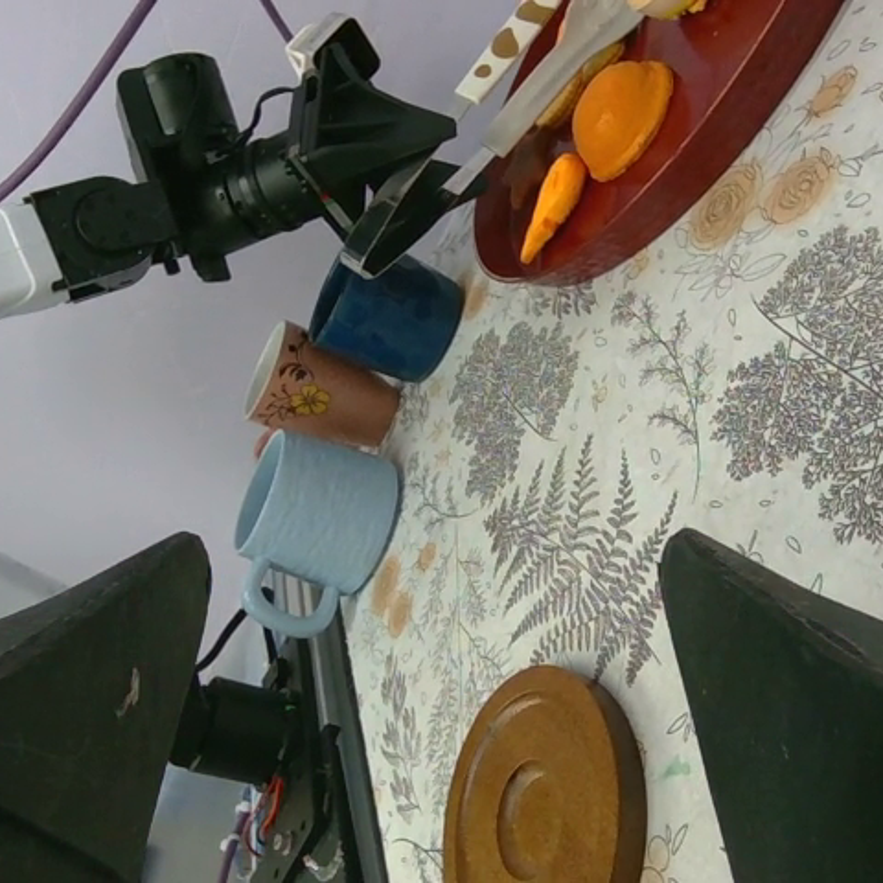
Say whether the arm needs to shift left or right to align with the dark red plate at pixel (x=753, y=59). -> right
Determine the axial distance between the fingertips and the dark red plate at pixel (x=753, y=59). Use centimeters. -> 22.9 centimeters
